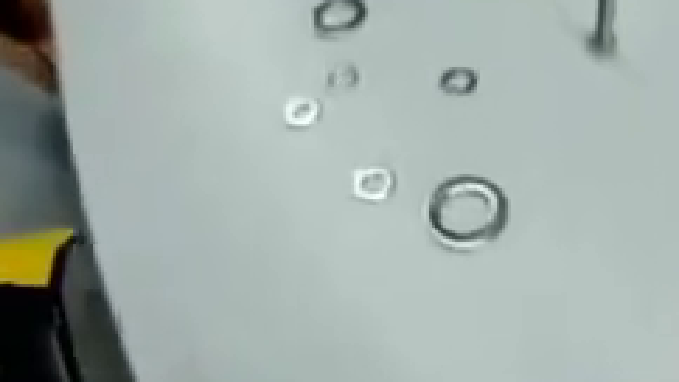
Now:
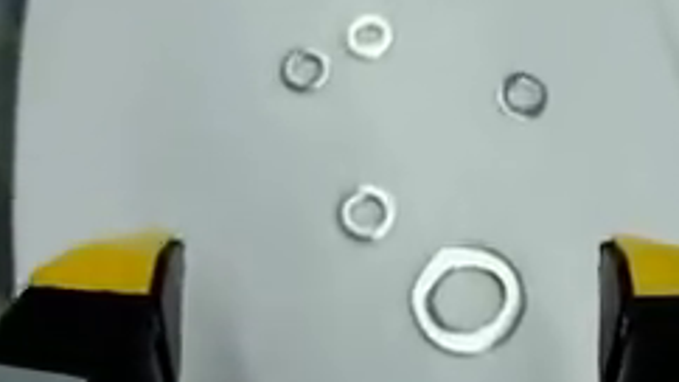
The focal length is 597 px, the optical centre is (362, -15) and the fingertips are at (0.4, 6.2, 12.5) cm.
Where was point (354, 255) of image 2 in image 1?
[372, 212]
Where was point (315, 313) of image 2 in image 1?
[357, 256]
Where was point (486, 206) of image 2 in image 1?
[457, 153]
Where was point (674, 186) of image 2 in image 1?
[585, 106]
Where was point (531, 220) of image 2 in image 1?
[492, 152]
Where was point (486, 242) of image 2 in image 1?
[465, 175]
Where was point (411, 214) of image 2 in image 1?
[404, 175]
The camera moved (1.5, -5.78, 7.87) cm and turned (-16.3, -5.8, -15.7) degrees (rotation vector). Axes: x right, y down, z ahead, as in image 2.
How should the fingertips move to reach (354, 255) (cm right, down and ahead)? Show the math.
Same point in image 1: (372, 212)
Lens distortion: large, but it mostly cancels out here
Corrected for the turn = (372, 212) rotated by (16.3, 5.8, 15.7) degrees = (394, 37)
Parallax in y = 37 - 255 = -218 px
Pixels from centre = 37 - (-15) = 52 px
Depth = (focal length * move down - pixels from centre * move ahead) / parallax = (597 * (-5.78) - 52 * 7.87) / (-218) = (-3450.66 - 409.24) / (-218) = -3859.9 / (-218) = 17.7 cm
Right of the camera ~ -0.2 cm
Down from the camera ~ 8.6 cm
Offset = (right, down, depth) - fingertips = (-0.2, 8.6, 17.7) - (0.4, 6.2, 12.5) = (-0.6, 2.4, 5.2) cm
Between the fingers? no
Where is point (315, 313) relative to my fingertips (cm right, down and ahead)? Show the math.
Same point in image 1: (357, 256)
Lens distortion: large, but it mostly cancels out here
Corrected for the turn = (357, 256) rotated by (16.3, 5.8, 15.7) degrees = (370, 69)
Parallax in y = 69 - 313 = -244 px
Pixels from centre = 69 - (-15) = 84 px
Depth = (focal length * move down - pixels from centre * move ahead) / parallax = (597 * (-5.78) - 84 * 7.87) / (-244) = (-3450.66 - 661.08) / (-244) = -4111.74 / (-244) = 16.9 cm
Right of the camera ~ -1.5 cm
Down from the camera ~ 10.4 cm
Offset = (right, down, depth) - fingertips = (-1.5, 10.4, 16.9) - (0.4, 6.2, 12.5) = (-1.9, 4.2, 4.4) cm
Between the fingers? no
